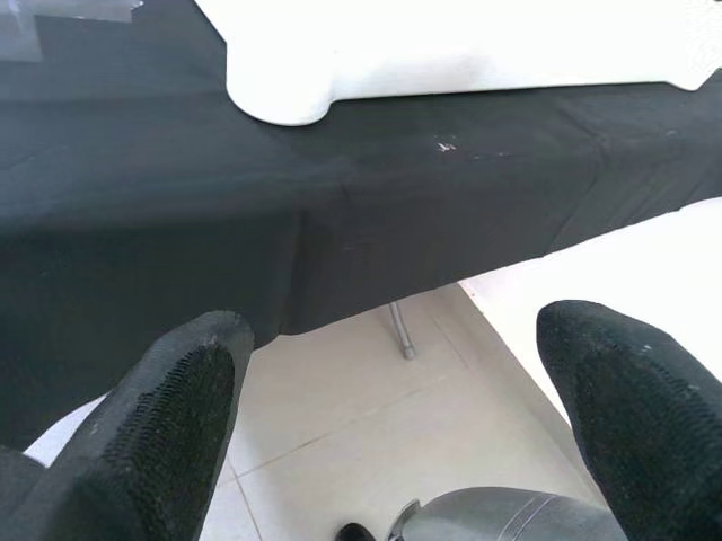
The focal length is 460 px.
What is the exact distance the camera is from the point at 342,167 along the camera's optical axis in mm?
257

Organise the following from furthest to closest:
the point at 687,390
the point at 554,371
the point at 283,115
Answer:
1. the point at 283,115
2. the point at 554,371
3. the point at 687,390

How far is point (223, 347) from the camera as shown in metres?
0.083

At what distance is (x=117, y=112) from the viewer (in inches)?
8.96

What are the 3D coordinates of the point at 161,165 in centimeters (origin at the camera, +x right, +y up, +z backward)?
(-9.5, 5.2, -21.4)

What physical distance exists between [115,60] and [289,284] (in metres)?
0.159

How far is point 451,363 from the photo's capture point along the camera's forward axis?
111.2 cm

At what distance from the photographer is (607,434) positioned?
76mm

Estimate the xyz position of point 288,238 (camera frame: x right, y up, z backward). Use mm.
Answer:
(-42, 20, -251)

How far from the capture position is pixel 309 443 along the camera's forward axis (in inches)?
35.09

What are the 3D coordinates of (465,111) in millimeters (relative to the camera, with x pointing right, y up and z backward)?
(74, 121, -336)

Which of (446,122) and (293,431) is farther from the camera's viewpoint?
(293,431)

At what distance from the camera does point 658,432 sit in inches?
2.57

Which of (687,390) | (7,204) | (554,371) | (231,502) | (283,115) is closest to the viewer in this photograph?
(687,390)

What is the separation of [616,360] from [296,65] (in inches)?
8.44

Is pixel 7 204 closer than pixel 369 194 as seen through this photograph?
Yes

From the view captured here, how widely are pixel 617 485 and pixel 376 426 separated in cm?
91.9

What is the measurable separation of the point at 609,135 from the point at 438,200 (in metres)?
0.200

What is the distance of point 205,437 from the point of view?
2.95 inches

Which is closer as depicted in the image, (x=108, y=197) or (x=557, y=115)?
(x=108, y=197)

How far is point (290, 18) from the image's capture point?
0.216 meters

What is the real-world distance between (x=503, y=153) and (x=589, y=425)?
271 millimetres
